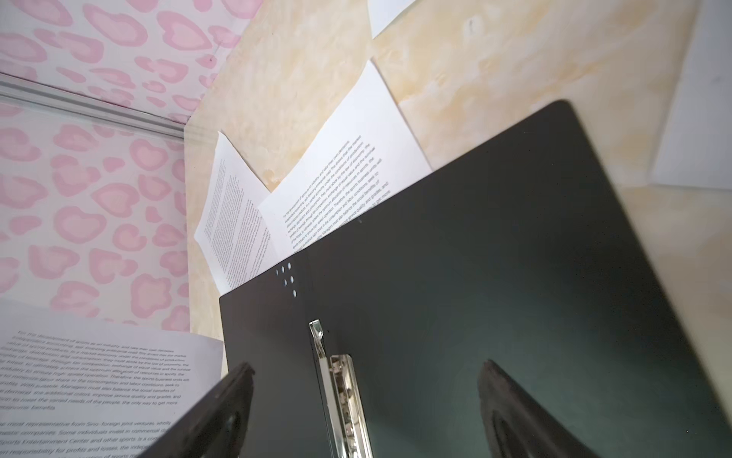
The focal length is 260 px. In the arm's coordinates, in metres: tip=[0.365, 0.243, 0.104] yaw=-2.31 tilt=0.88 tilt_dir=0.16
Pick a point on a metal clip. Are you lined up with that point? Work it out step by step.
Metal clip: at (336, 366)
Where the gripper would land if lowered straight down: (460, 318)
Error right in the image ~ -0.115 m
Error up in the image ~ -0.061 m
Image right, in the arm's axes = (cos(yaw), sin(yaw)) = (cos(-2.31), sin(-2.31)) = (-0.674, -0.739)
Image up, in the arm's axes = (-sin(yaw), cos(yaw)) = (0.739, -0.674)
Move = error right * image right + error up * image up = -0.115 * (-0.674, -0.739) + (-0.061) * (0.739, -0.674) = (0.032, 0.126) m
Target = tip + move = (0.365, 0.243) + (0.032, 0.126) = (0.397, 0.369) m
Length of the move = sqrt(0.032**2 + 0.126**2) = 0.130 m
Lined up (within 0.02 m)? 0.130 >= 0.02, so no
